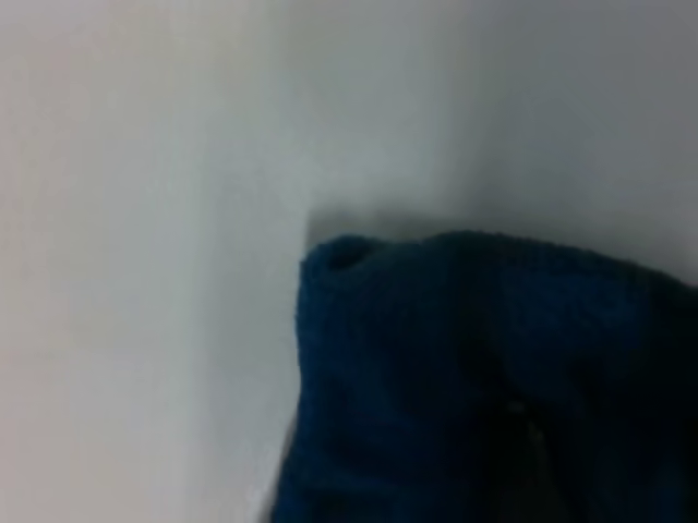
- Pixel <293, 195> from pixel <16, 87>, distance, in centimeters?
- 5.3 cm.
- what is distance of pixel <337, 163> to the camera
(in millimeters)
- 127 mm.
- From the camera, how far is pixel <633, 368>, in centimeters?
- 12.5 cm.
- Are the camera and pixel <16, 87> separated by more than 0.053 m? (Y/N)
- Y.
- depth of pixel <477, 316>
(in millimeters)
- 125 mm.
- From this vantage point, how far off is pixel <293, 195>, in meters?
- 0.128 m.
